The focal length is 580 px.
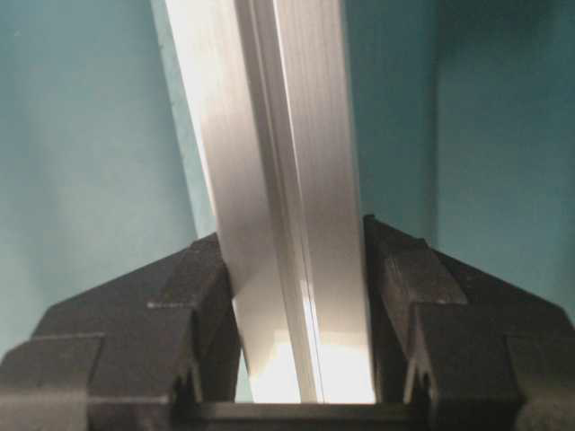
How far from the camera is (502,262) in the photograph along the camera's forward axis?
0.225 meters

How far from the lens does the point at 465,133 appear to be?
0.661 feet

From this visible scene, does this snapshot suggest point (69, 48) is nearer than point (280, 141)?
No

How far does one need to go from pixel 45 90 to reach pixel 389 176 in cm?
12.2

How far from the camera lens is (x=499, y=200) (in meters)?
0.214

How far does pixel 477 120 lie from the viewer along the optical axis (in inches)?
7.85

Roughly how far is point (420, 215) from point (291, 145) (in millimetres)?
112

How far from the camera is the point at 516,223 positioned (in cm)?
21.8

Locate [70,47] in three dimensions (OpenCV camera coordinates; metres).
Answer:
(-0.070, -0.058, 0.191)

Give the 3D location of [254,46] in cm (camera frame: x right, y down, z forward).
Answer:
(-0.5, -3.3, 10.8)

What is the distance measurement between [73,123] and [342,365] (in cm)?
13.0

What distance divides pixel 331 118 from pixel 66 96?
12.2 cm

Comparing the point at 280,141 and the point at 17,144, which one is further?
the point at 17,144

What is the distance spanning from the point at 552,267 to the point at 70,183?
0.609 ft

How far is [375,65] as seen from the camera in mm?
191

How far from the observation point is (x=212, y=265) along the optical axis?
0.381 ft

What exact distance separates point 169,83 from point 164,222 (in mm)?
53

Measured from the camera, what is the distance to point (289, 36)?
10.7 centimetres

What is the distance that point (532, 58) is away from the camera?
0.191 m

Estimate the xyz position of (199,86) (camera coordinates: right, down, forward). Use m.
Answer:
(-0.016, -0.026, 0.110)

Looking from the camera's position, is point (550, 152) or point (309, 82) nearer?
point (309, 82)
